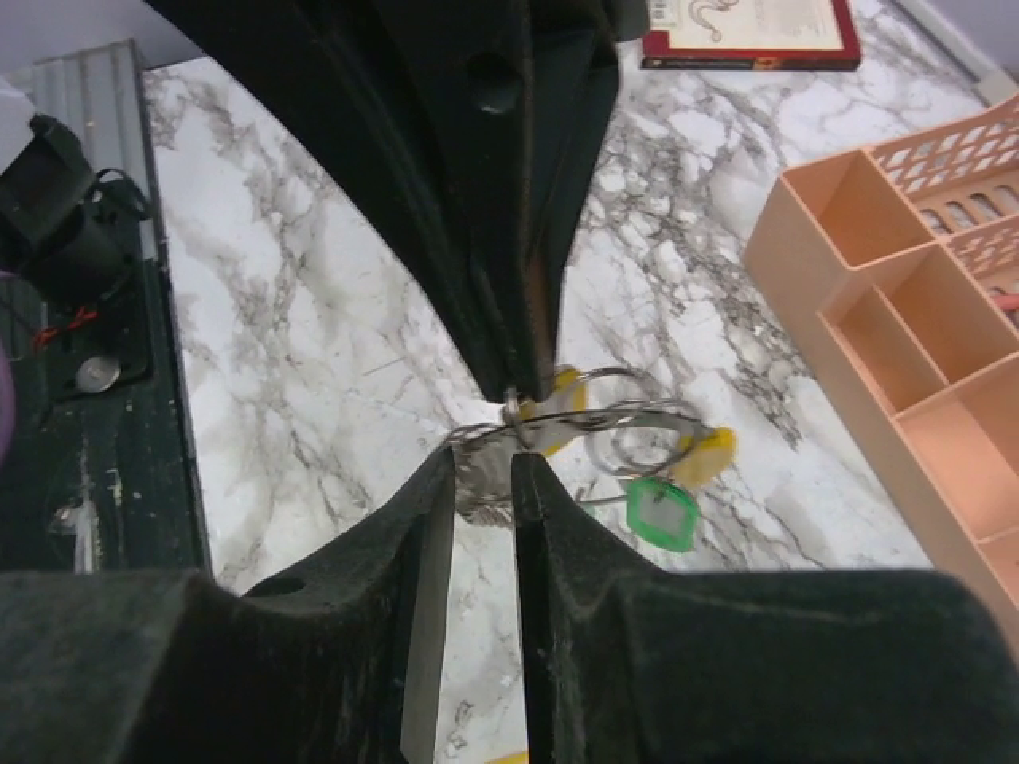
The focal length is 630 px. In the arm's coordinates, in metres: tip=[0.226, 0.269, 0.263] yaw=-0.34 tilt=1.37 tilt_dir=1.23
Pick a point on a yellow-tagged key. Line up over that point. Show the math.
Yellow-tagged key: at (567, 397)
Spot straight below the gripper: (502, 613)
Offset right in the picture ≈ 0.021 m
Offset up in the picture ≈ 0.018 m
Picture right, in the arm's axes = (cos(yaw), sin(yaw)) = (cos(-0.34), sin(-0.34)) = (0.943, -0.333)
Picture up, in the arm's axes = (-sin(yaw), cos(yaw)) = (0.333, 0.943)
Move = offset right × picture right + offset up × picture up = 0.021 × (0.943, -0.333) + 0.018 × (0.333, 0.943) = (0.026, 0.010) m
New position = tip + move = (0.226, 0.269) + (0.026, 0.010) = (0.252, 0.279) m
Distance to move = √(0.026² + 0.010²) = 0.028 m
Already lined up (within 0.02 m)? 0.028 ≥ 0.02, so no
